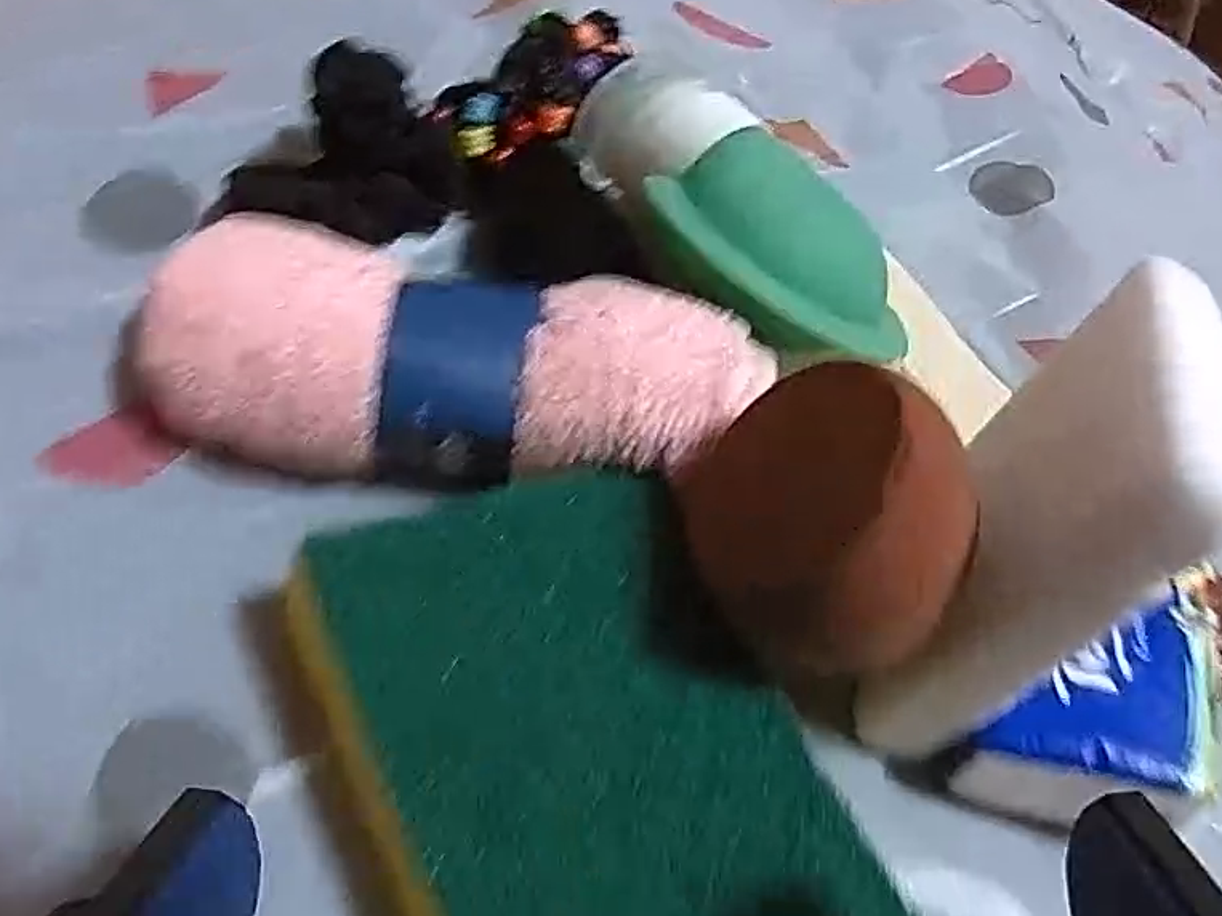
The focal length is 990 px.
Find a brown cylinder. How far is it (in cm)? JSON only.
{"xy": [827, 532], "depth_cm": 13.7}
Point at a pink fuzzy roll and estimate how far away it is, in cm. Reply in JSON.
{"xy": [426, 380], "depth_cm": 17.4}
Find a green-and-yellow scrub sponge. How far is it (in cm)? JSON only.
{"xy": [586, 780], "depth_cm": 14.3}
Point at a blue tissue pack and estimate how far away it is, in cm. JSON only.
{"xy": [1099, 716], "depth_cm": 17.4}
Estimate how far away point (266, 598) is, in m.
0.172
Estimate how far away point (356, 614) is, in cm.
14.6
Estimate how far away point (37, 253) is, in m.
0.197
